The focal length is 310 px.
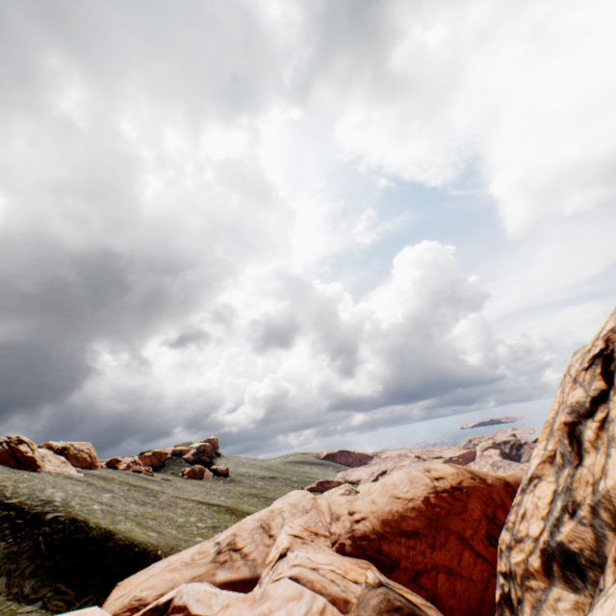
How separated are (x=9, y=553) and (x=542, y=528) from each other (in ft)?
116

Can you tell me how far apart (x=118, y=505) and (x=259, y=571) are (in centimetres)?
4479

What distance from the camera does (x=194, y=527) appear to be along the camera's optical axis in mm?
46812

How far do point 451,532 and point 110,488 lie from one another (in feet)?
199

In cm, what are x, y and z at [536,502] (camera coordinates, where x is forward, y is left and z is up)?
(1040, -772, -658)

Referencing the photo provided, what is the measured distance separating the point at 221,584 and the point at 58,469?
61.6 meters

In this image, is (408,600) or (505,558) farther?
(505,558)

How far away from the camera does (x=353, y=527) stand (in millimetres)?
16281

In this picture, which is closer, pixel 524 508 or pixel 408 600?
pixel 408 600

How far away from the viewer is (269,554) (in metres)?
15.5

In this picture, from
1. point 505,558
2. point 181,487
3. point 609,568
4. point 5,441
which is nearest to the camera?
point 609,568

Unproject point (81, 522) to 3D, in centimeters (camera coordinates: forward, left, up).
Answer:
(2680, 1972, -1863)

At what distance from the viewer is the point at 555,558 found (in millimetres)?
8836

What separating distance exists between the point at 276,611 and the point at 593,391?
10.9 meters

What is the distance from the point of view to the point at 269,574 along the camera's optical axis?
545 inches

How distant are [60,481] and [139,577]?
43435 millimetres

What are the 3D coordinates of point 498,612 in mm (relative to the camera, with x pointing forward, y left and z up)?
(11086, -6842, -10965)

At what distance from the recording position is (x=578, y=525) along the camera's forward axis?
8.42 m

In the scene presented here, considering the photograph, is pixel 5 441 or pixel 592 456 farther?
pixel 5 441

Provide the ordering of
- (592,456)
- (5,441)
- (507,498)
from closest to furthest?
(592,456) < (507,498) < (5,441)

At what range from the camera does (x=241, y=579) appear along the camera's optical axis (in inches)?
575

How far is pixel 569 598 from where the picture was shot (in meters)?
8.35

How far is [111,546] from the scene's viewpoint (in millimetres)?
25547
